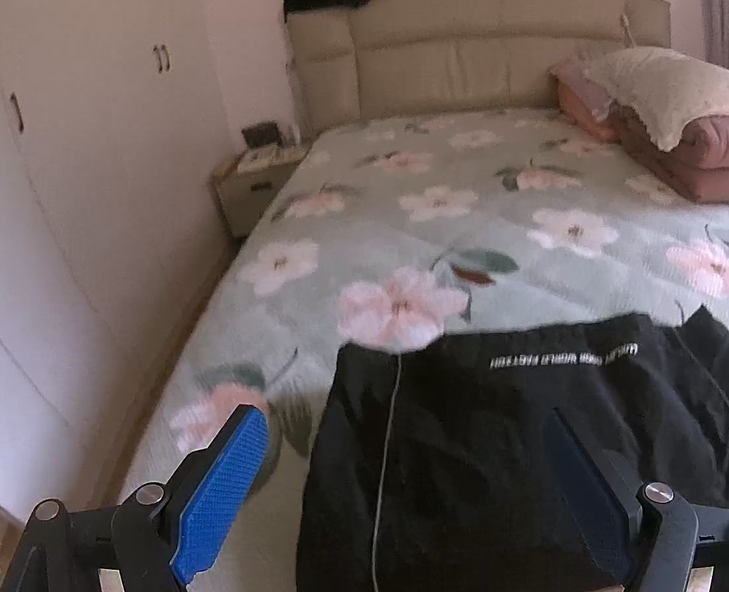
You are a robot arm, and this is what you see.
Could you estimate how far the point at (570, 98) is from the camera? (Unit: millimetres) -> 1413
how far is it the black garment at pixel (520, 454) to the nightstand at pixel (252, 185)
(Unit: millimetres) -> 1798
Depth reading at the black garment at pixel (520, 454)? (Unit: millimetres) -> 282
Find the depth of the nightstand at pixel (252, 185). (Unit: millimetres) -> 1827
Can you tell how far the point at (714, 481) is from the camera? (Unit: millimetres) -> 238
How far into the scene is the point at (665, 188), counting from the camera? (Unit: millimetres) -> 853
From the camera, how far is the point at (274, 560)? (Unit: millimetres) -> 355
